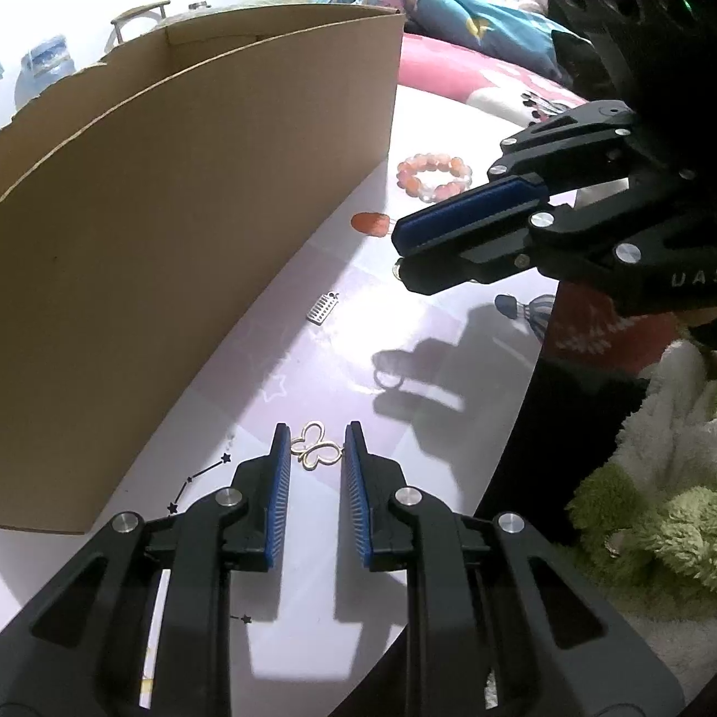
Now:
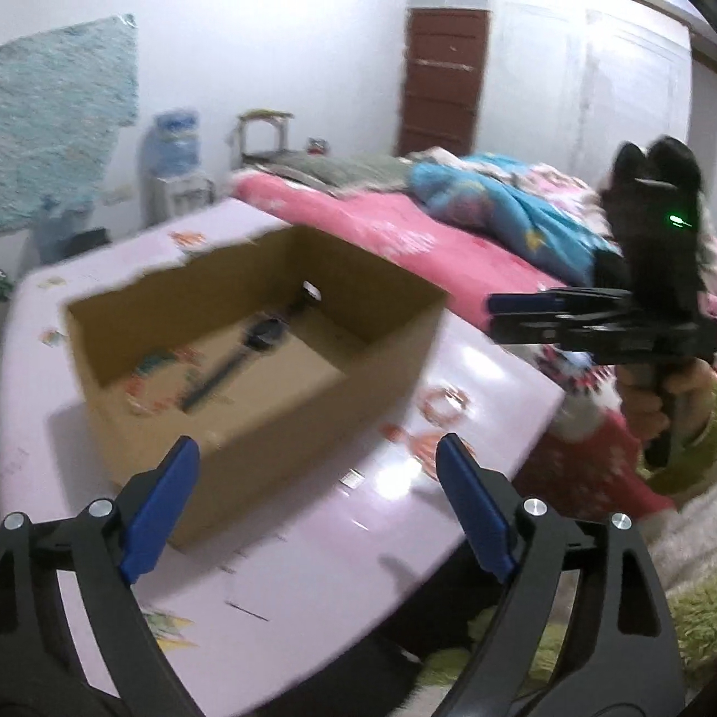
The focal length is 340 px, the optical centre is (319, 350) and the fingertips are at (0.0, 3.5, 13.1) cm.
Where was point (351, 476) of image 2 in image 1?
[325, 304]
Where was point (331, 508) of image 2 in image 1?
[306, 371]
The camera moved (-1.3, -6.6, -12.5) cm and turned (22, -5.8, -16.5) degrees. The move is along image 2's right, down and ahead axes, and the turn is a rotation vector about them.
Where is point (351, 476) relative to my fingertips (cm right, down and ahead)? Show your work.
Same point in image 1: (325, 304)
Lens distortion: too large to triangulate
Depth ≈ 27.8 cm
Right of the camera ≈ 2.8 cm
Down from the camera ≈ 10.9 cm
From the fingertips = (right, down, depth) − fingertips = (2.8, 10.9, 27.8) − (0.0, 3.5, 13.1) = (2.8, 7.4, 14.7) cm
Between the fingers? no
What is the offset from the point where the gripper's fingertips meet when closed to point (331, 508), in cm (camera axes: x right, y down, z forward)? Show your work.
Same point in image 1: (306, 371)
Lens distortion: too large to triangulate
Depth ≈ 25.4 cm
Right of the camera ≈ 1.0 cm
Down from the camera ≈ 12.9 cm
From the fingertips = (right, down, depth) − fingertips = (1.0, 12.9, 25.4) − (0.0, 3.5, 13.1) = (1.0, 9.4, 12.3) cm
Between the fingers? no
